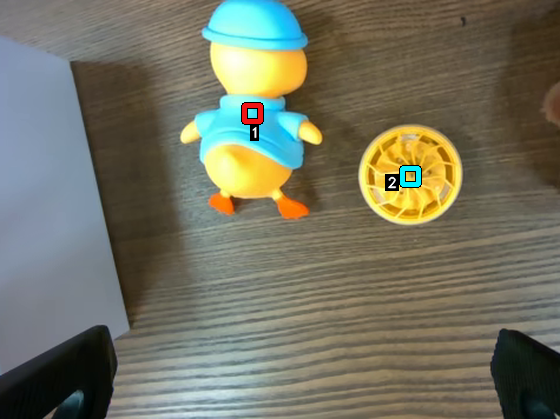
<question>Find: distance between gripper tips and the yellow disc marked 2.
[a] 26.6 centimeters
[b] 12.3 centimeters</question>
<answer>b</answer>
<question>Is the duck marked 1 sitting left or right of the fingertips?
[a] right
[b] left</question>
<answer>b</answer>
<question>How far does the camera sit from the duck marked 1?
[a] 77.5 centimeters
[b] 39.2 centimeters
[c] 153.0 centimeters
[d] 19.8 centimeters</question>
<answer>d</answer>
